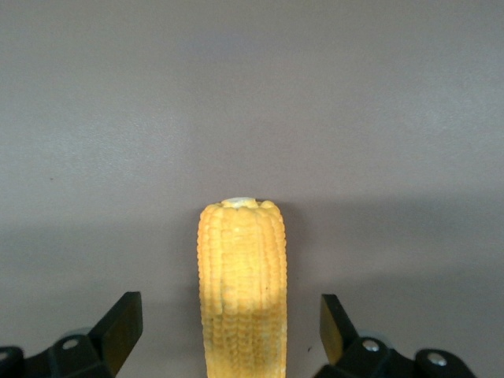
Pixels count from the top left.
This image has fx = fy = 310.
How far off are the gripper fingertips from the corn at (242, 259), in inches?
about 1.0 inches
